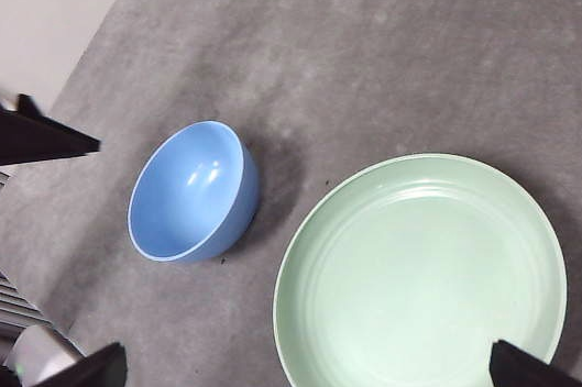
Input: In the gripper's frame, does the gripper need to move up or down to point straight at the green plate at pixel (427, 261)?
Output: down
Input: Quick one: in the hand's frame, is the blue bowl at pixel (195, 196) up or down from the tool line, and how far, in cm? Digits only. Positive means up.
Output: -6.9
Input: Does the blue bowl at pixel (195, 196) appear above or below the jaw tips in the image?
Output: Above
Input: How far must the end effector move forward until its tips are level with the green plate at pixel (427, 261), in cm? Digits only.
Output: 21.6
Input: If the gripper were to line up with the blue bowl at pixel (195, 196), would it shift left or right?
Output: left
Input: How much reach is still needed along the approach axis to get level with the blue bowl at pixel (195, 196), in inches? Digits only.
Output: 14.8
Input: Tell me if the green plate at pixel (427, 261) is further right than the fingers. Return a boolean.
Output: True
